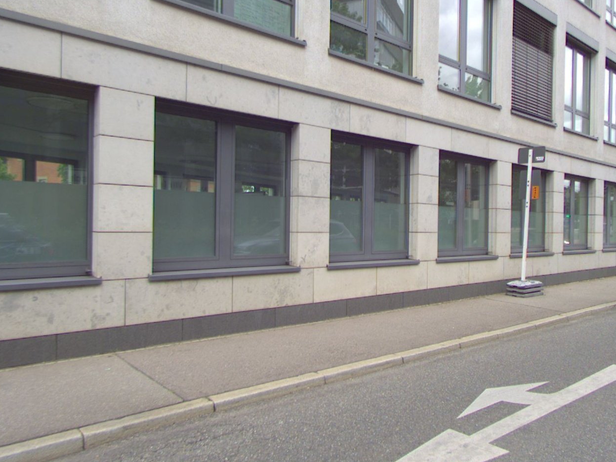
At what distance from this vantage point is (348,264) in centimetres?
754

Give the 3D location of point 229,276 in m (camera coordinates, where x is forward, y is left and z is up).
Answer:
(6.29, 0.99, -0.55)

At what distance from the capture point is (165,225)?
599cm

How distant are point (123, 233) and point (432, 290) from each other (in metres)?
5.62

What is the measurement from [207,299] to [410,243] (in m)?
4.15

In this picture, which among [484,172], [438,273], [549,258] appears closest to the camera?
[438,273]

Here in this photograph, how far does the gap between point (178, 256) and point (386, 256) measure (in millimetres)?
3783

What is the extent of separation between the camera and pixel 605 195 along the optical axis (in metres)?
14.0

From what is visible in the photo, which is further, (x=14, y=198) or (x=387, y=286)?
(x=387, y=286)

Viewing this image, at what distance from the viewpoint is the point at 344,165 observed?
40.9 ft

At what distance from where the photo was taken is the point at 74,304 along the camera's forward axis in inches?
202

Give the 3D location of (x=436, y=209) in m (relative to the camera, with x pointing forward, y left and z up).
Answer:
(8.95, -2.37, 0.38)

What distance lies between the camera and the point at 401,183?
29.2 feet

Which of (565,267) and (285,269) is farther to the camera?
(565,267)

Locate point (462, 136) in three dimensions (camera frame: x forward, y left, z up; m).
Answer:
(9.43, -3.00, 1.77)

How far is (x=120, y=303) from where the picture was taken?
5.43 metres

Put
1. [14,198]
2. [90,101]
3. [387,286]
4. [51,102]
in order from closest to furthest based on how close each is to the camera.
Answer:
1. [14,198]
2. [90,101]
3. [51,102]
4. [387,286]

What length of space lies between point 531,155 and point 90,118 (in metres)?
8.56

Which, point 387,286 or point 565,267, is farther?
point 565,267

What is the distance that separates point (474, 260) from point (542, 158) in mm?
2538

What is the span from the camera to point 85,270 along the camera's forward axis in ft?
17.7

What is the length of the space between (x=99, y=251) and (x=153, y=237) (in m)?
0.72

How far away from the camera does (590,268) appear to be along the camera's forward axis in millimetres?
13392
